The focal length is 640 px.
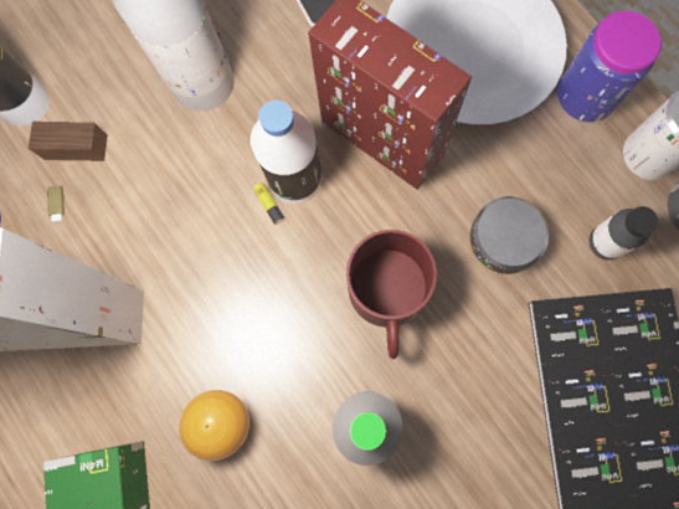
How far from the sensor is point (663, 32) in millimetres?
1751

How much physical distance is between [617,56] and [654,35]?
49mm

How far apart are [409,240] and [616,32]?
30.5 centimetres

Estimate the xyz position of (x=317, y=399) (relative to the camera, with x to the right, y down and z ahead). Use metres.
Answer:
(-0.022, 0.155, 0.702)

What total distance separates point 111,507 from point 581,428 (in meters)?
0.469

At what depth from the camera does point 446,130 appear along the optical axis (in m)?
0.632

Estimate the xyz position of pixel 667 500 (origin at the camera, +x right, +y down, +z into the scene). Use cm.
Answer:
(34.3, 25.8, 65.2)

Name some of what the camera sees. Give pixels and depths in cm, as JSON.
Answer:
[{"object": "bottle", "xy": [161, 5], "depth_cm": 57.7}, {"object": "book", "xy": [620, 411], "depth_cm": 67.1}, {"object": "can", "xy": [675, 133], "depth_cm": 62.3}]

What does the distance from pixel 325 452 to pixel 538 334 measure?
0.857 feet

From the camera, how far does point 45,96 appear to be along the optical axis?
772 mm

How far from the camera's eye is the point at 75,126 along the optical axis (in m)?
0.734

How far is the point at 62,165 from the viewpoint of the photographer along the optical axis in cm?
76.6

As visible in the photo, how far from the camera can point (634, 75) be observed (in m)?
0.636

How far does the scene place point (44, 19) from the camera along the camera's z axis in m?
0.805

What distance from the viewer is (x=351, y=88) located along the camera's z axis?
613mm
